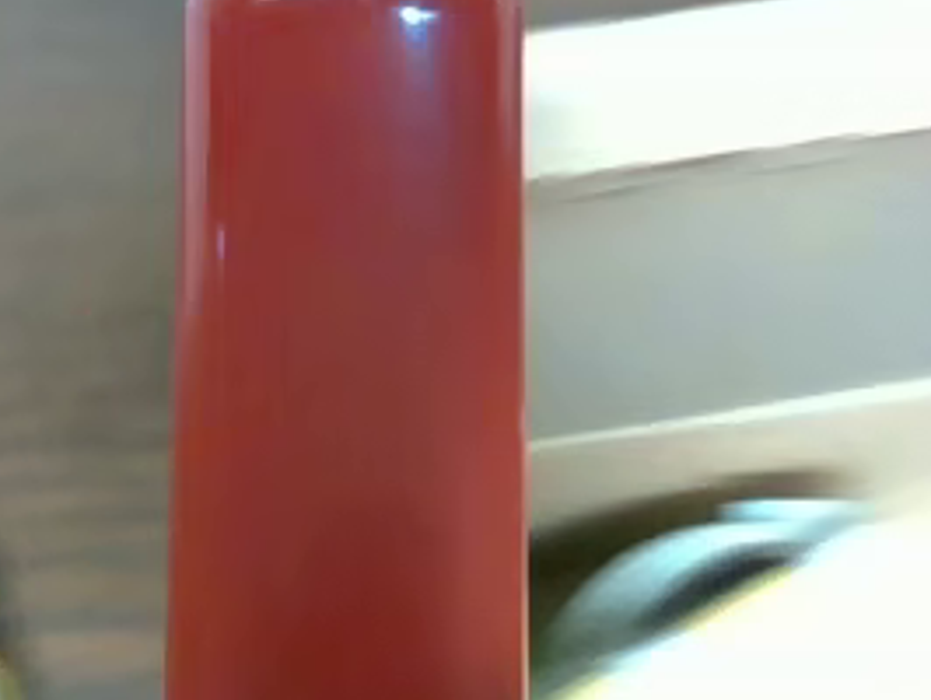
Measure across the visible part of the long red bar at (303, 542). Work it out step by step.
True size: about 2.0 cm
Opposite edges: (173, 542), (523, 542)
Size in pixels = 523 - 173 = 350 px
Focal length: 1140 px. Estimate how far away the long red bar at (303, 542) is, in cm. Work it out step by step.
Distance from the camera = focal length * true size / size in pixels = 1140 * 2.0 / 350 = 6.5 cm
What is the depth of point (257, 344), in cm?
6.5
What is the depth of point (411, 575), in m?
0.063
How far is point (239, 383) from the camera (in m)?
0.065
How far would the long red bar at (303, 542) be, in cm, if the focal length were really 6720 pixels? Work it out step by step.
Distance from the camera = focal length * true size / size in pixels = 6720 * 2.0 / 350 = 38.4 cm
